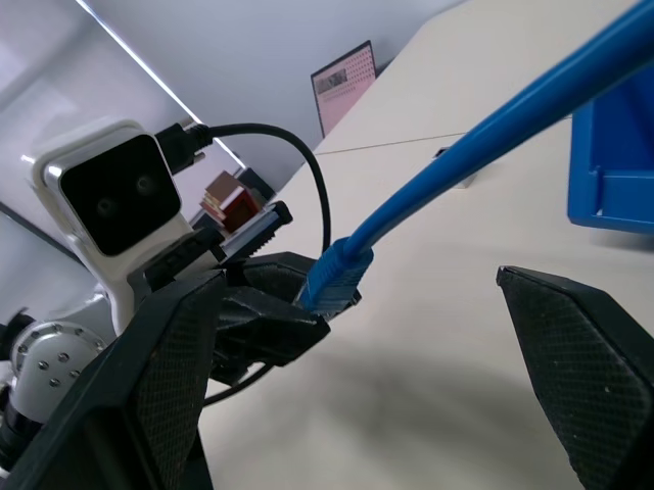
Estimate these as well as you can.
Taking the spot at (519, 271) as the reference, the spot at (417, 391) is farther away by 13.9 centimetres.
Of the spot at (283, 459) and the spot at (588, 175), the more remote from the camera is the spot at (283, 459).
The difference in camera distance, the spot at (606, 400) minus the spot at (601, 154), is -12.6 centimetres.
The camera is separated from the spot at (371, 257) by 9.6 centimetres.
